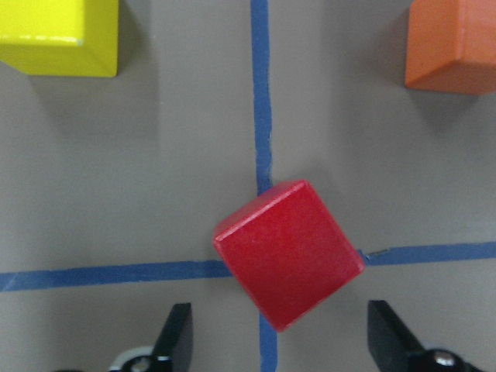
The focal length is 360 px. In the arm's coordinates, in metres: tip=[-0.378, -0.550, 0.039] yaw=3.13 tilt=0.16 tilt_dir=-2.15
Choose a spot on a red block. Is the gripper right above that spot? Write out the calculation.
Red block: at (288, 253)
Where the gripper would land: (277, 316)
Offset right in the image: about 0.005 m
Offset up in the image: about 0.029 m
Image right, in the arm's axes = (cos(yaw), sin(yaw)) = (cos(3.13), sin(3.13)) = (-1.000, 0.012)
Image up, in the arm's axes = (-sin(yaw), cos(yaw)) = (-0.012, -1.000)
Move = offset right * image right + offset up * image up = 0.005 * (-1.000, 0.012) + 0.029 * (-0.012, -1.000) = (-0.005, -0.029) m
Target = tip + move = (-0.378, -0.550) + (-0.005, -0.029) = (-0.383, -0.579) m
Length of the move = sqrt((-0.005)^2 + (-0.029)^2) = 0.029 m
Lined up (within 0.02 m)? 0.029 >= 0.02, so no
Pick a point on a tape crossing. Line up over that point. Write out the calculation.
Tape crossing: at (211, 269)
Where the gripper would land: (277, 316)
Offset right in the image: about -0.030 m
Offset up in the image: about 0.014 m
Image right, in the arm's axes = (cos(yaw), sin(yaw)) = (cos(3.13), sin(3.13)) = (-1.000, 0.012)
Image up, in the arm's axes = (-sin(yaw), cos(yaw)) = (-0.012, -1.000)
Move = offset right * image right + offset up * image up = -0.030 * (-1.000, 0.012) + 0.014 * (-0.012, -1.000) = (0.030, -0.014) m
Target = tip + move = (-0.378, -0.550) + (0.030, -0.014) = (-0.348, -0.564) m
Length of the move = sqrt(0.030^2 + (-0.014)^2) = 0.033 m
Lined up already (within 0.02 m)? 0.033 >= 0.02, so no
